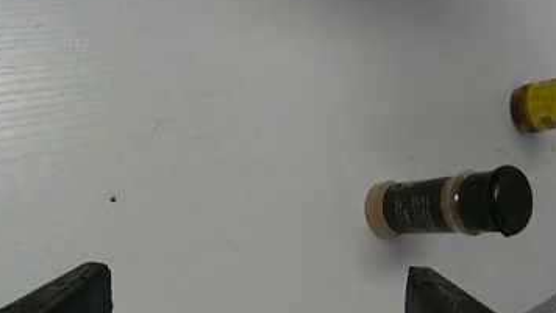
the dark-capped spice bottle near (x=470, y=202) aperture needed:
3.3 centimeters
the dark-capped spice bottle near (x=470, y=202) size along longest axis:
10.9 centimeters
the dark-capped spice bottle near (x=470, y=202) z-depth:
35.5 centimeters
